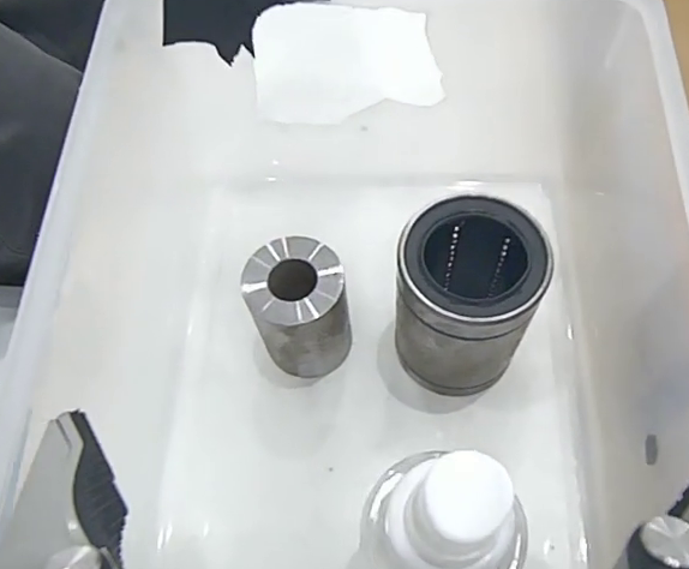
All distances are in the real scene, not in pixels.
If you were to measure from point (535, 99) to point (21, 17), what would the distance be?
1.688 ft

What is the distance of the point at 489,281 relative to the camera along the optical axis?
0.225 m

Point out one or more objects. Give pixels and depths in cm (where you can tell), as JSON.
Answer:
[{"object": "black-lined linear bearing", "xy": [474, 291]}, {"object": "steel bushing", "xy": [297, 305], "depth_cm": 21.2}]

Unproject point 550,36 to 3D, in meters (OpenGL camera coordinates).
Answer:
(0.079, 0.096, -0.231)

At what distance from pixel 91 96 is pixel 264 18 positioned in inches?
2.84

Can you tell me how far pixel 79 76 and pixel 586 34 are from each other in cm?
42.9

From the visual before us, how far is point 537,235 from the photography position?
0.195 metres

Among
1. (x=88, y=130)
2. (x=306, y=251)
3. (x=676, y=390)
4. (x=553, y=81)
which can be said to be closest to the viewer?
(x=676, y=390)

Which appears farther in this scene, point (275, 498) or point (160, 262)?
point (160, 262)

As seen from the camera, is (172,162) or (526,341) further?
(172,162)

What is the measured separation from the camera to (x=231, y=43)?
245 millimetres

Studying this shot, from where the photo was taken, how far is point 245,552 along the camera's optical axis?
21.7 cm

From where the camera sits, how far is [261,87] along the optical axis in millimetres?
263

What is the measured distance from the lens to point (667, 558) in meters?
0.071

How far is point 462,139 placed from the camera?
0.278 metres

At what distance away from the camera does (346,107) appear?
269 mm

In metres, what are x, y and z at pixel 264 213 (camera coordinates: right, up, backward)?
(-0.040, 0.034, -0.300)

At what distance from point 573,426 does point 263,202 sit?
0.604ft
